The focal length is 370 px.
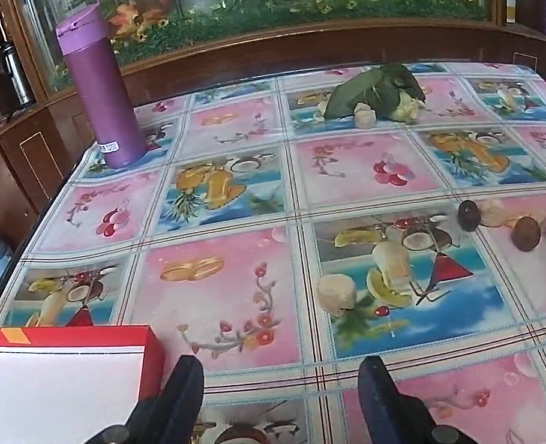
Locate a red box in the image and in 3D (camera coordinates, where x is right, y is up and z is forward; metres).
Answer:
[40,337], at (-0.170, -0.078, 0.220)

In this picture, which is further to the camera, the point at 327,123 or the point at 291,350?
the point at 327,123

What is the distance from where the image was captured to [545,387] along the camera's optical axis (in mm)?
159

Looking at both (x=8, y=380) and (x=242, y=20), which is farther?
(x=242, y=20)

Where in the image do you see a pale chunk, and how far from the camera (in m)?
(336, 292), 0.229 m

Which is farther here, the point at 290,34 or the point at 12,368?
the point at 290,34

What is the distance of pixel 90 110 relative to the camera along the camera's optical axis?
0.418 meters

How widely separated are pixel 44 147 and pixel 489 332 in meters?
1.535

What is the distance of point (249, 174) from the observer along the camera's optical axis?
387 mm

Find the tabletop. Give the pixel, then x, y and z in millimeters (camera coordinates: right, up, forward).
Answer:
(241, 247), at (-25, -20, 297)

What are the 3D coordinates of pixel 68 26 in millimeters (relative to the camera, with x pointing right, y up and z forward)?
(-239, 238, 344)

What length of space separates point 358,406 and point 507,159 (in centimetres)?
32.0

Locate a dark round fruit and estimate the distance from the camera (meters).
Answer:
(468, 214), 0.264 meters

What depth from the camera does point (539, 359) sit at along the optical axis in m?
0.174

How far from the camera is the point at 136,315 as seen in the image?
0.260m

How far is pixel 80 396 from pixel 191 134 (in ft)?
1.255

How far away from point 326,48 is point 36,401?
4.182 feet

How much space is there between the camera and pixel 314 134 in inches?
17.25

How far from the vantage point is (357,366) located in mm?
200

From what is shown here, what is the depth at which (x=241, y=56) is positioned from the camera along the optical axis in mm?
1180

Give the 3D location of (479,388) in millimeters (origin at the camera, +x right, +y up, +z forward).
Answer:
(119, -92, 171)
